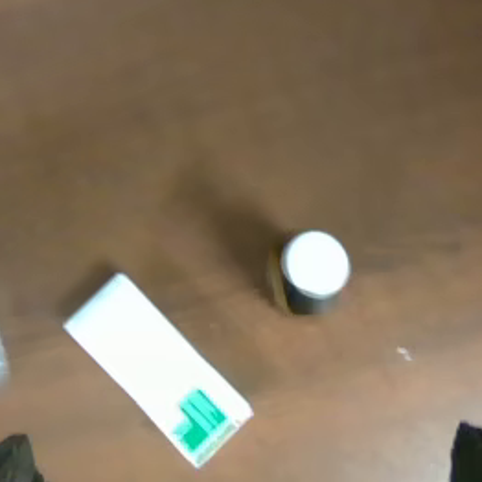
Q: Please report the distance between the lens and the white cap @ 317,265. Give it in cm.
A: Maybe 31.5 cm.
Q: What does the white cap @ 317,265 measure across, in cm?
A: Approximately 3.6 cm.
